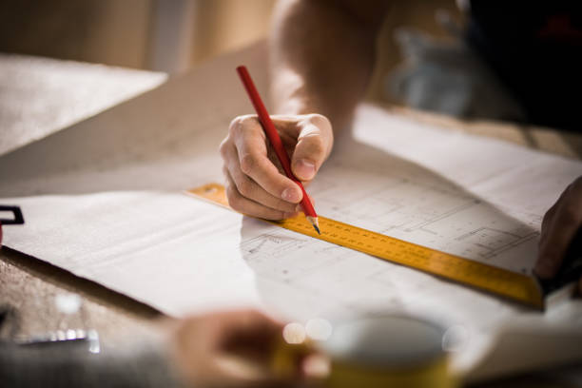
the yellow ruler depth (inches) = 24.9
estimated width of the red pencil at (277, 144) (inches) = 0.3
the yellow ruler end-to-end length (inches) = 11.0
